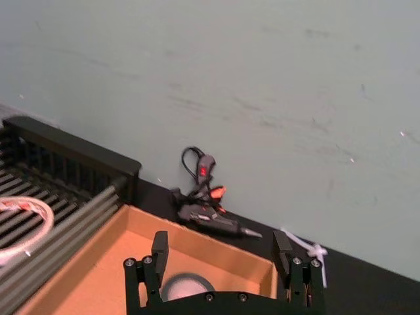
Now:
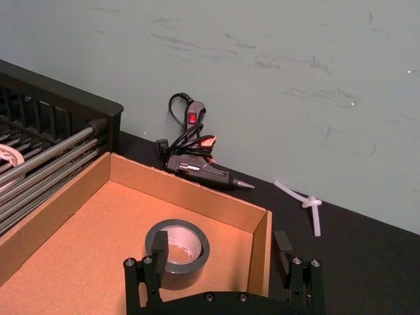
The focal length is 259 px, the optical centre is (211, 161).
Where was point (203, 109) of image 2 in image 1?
[213, 163]
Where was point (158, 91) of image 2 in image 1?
[172, 144]
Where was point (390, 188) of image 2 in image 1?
[394, 238]
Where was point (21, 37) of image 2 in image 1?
[54, 96]
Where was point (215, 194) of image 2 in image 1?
[224, 246]
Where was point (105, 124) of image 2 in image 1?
[126, 181]
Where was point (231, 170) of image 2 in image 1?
[240, 218]
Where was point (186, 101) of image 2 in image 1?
[197, 154]
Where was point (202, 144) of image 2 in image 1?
[212, 195]
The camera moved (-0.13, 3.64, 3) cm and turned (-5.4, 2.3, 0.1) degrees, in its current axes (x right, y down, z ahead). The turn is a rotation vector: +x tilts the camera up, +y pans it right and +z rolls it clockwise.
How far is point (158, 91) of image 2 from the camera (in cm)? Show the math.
Same point in image 1: (172, 144)
Lens distortion: small
With the camera's turn undone = (172, 144) rotated by (5.4, -2.3, -0.1) degrees = (161, 119)
Disparity in y = 119 − 91 = 28 px
Pixels from centre = 119 − 161 = -42 px
Depth = (focal length × move down − pixels from centre × move ahead) / disparity = (259 × 3.64 − (-42) × 3) / 28 = (942.76 − (-126)) / 28 = 1068.76 / 28 = 38.2 cm
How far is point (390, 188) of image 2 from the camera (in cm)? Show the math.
Same point in image 1: (394, 238)
Lens distortion: small
With the camera's turn undone = (394, 238) rotated by (5.4, -2.3, -0.1) degrees = (375, 210)
Disparity in y = 210 − 188 = 22 px
Pixels from centre = 210 − 161 = 49 px
Depth = (focal length × move down − pixels from centre × move ahead) / disparity = (259 × 3.64 − 49 × 3) / 22 = (942.76 − 147) / 22 = 795.76 / 22 = 36.2 cm
